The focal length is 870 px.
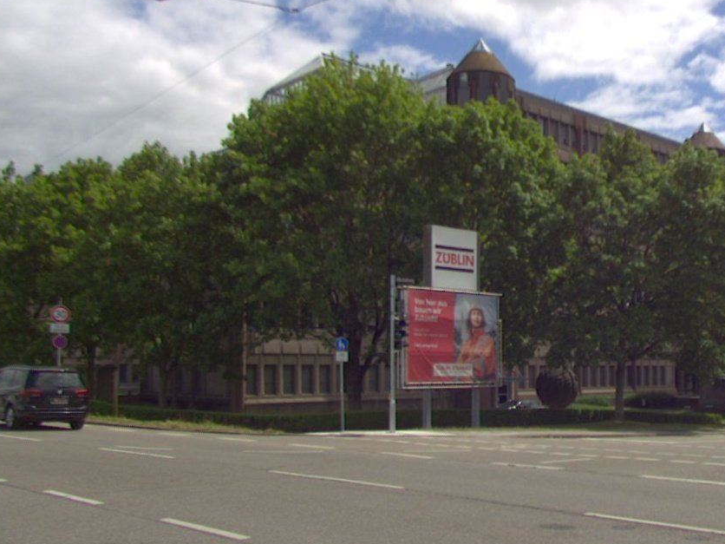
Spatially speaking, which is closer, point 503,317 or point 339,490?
point 339,490

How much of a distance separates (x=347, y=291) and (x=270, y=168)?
617cm

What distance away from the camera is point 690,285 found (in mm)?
28712

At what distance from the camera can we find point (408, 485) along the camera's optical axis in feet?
37.6

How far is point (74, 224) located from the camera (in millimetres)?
45192

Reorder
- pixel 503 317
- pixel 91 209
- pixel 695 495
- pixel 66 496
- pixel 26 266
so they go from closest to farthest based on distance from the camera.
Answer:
1. pixel 695 495
2. pixel 66 496
3. pixel 503 317
4. pixel 91 209
5. pixel 26 266

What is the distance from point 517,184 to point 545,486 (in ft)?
76.2

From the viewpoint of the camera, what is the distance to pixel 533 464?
14345 mm

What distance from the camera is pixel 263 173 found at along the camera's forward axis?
120ft

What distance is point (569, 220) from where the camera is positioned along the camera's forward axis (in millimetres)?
31081

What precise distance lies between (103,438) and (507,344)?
51.7 ft

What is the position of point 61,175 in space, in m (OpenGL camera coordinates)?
(-14.38, 4.47, -46.87)

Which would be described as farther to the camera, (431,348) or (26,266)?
(26,266)

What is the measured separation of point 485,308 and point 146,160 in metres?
17.7

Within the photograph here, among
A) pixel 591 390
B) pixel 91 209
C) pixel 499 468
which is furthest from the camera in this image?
pixel 591 390

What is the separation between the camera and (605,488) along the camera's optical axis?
10829mm

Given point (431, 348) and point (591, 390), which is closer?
point (431, 348)

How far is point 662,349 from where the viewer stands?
107 feet

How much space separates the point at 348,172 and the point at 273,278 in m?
5.31

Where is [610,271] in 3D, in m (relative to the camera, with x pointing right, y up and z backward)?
(8.89, 0.10, -30.15)

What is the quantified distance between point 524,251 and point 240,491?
23.8 meters

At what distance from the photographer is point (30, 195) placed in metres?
48.1

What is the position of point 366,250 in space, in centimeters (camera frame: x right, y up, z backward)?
(29, 82, -3487)
